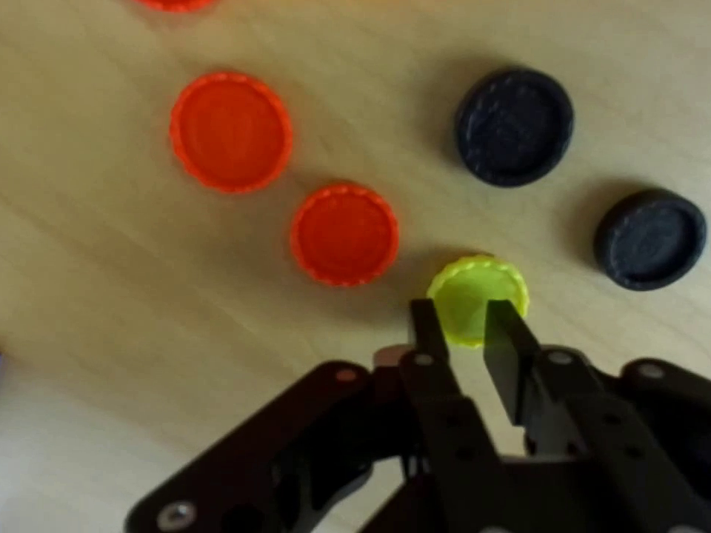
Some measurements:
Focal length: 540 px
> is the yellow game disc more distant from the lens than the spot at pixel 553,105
Yes.
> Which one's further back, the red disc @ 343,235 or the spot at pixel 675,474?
red disc @ 343,235
